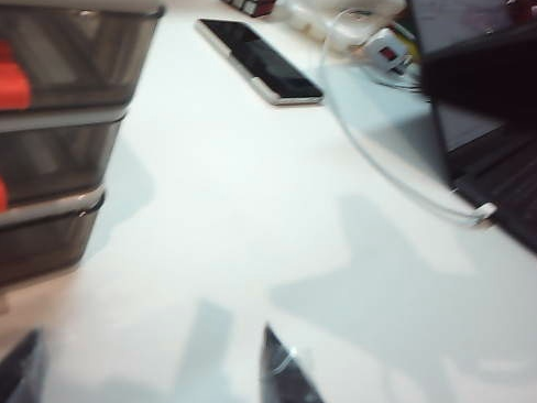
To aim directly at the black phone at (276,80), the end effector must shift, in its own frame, down.
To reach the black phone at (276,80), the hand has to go right.
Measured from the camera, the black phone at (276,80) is 0.52 m away.
